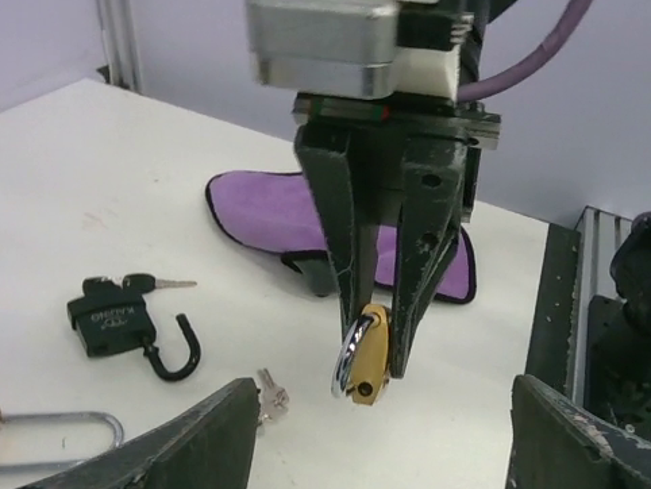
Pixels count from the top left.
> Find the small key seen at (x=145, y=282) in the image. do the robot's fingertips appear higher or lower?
In the image, the robot's fingertips appear lower than the small key seen at (x=145, y=282).
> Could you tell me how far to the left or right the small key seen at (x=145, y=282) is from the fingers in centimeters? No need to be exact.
My estimate is 22 cm left.
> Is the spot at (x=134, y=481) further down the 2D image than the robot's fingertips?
Yes.
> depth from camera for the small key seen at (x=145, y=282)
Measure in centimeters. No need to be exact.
Close to 48 cm.
